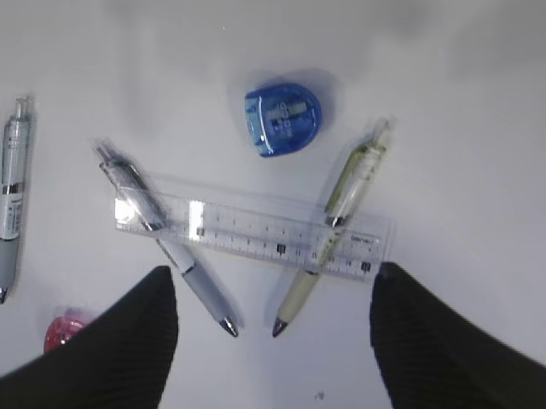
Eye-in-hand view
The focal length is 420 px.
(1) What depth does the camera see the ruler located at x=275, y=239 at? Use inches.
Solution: Approx. 10.0 inches.
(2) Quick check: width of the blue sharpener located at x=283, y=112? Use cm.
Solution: Approx. 4.0 centimetres.
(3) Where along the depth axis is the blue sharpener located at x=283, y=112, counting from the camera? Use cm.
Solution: Approx. 22.0 centimetres.
